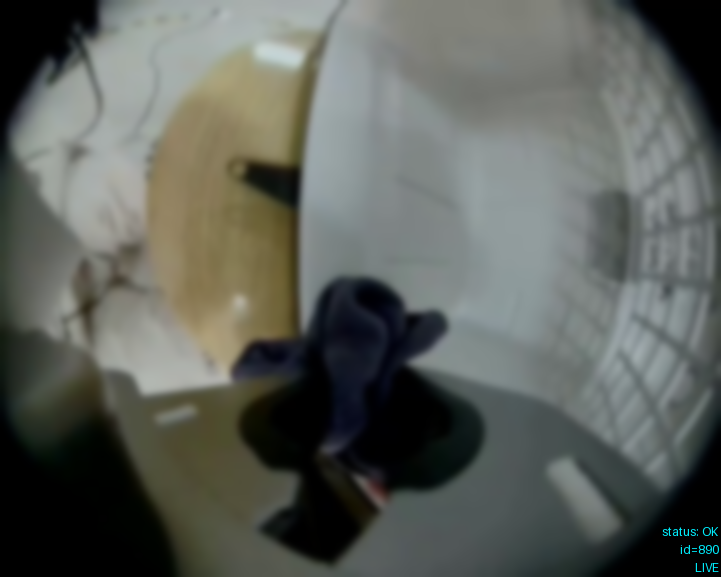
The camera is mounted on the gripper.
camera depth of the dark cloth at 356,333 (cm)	8.7
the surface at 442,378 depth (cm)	7.4
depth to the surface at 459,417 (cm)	5.1
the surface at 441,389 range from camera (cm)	6.6
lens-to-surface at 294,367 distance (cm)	9.0
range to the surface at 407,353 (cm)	9.2
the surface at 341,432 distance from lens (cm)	7.3
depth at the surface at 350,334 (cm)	8.7
